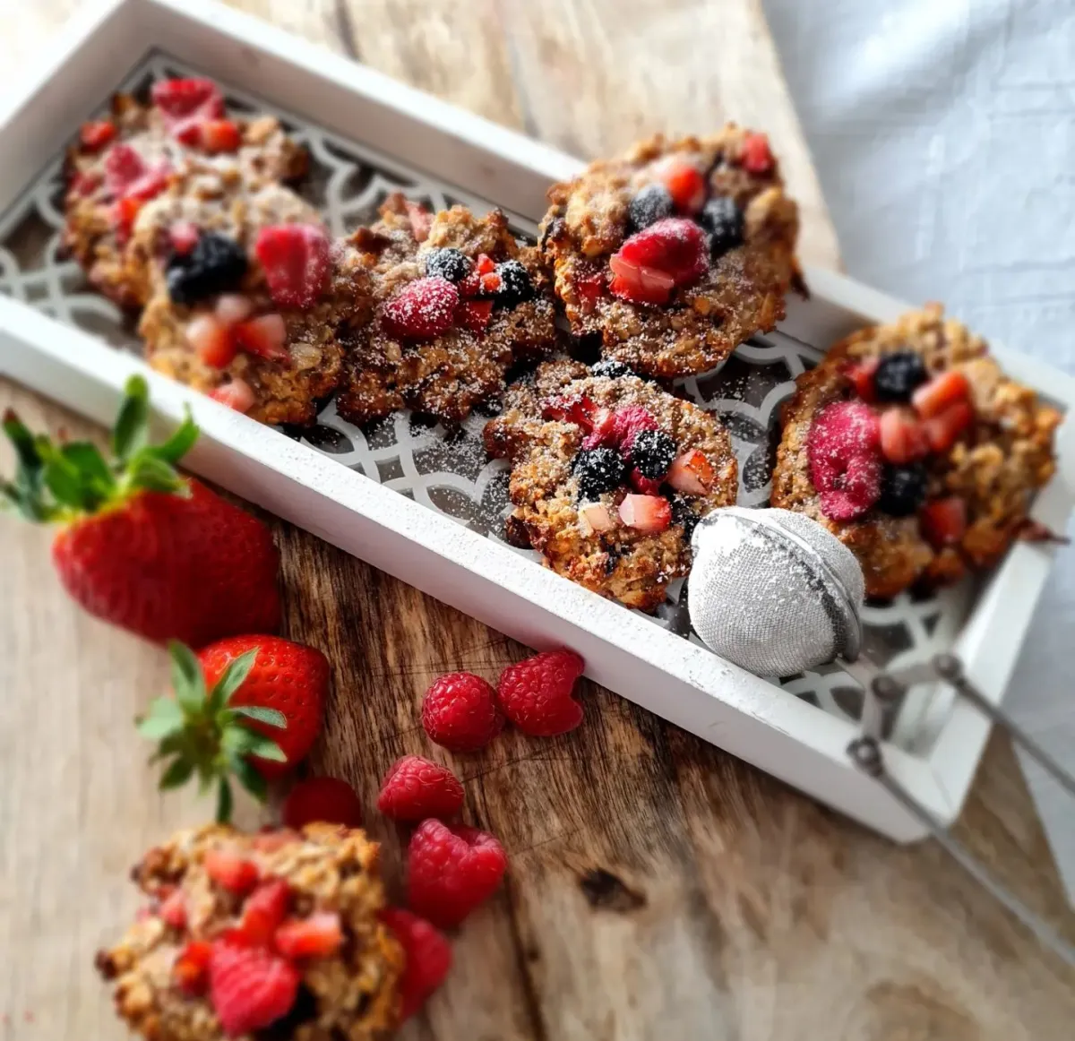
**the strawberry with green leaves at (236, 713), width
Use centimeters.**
I'd estimate 3.9 centimeters.

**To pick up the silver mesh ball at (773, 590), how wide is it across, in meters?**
My estimate is 0.046 meters.

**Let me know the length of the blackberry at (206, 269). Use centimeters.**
2.0 centimeters.

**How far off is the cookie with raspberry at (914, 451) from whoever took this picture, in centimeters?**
I'd estimate 34.2 centimeters.

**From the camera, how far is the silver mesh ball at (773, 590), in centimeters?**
Estimated at 34.6 centimeters.

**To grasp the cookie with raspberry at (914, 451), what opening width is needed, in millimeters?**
Roughly 63 millimeters.

